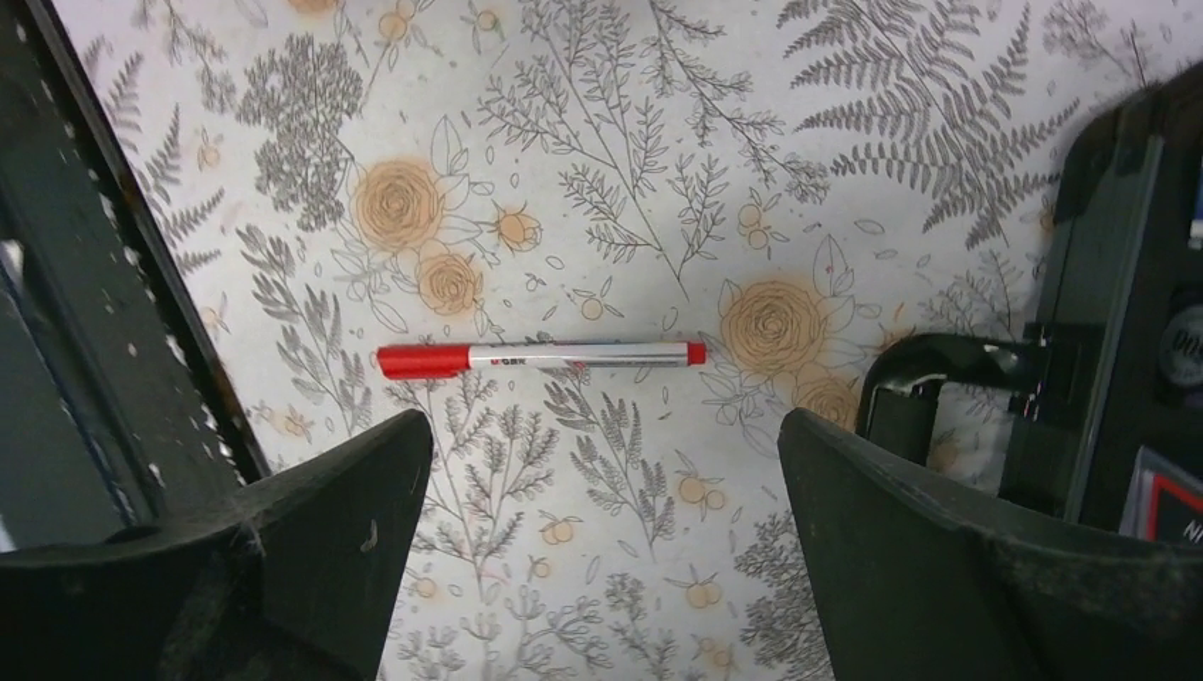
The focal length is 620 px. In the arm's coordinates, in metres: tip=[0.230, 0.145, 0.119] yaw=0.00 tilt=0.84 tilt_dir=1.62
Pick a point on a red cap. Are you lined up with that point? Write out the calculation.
Red cap: at (412, 362)
Where the gripper would land if lowered vertically: (625, 380)
Offset right in the picture ≈ -0.093 m
Offset up in the picture ≈ 0.008 m
Picture right, in the arm's axes = (cos(yaw), sin(yaw)) = (cos(0.00), sin(0.00)) = (1.000, 0.000)
Picture up, in the arm's axes = (-sin(yaw), cos(yaw)) = (0.000, 1.000)
Move = offset right * picture right + offset up * picture up = -0.093 * (1.000, 0.000) + 0.008 * (0.000, 1.000) = (-0.093, 0.008) m
New position = tip + move = (0.230, 0.145) + (-0.093, 0.008) = (0.137, 0.153) m
Length of the move = sqrt((-0.093)^2 + 0.008^2) = 0.093 m
Lined up (within 0.02 m)? 0.093 >= 0.02, so no
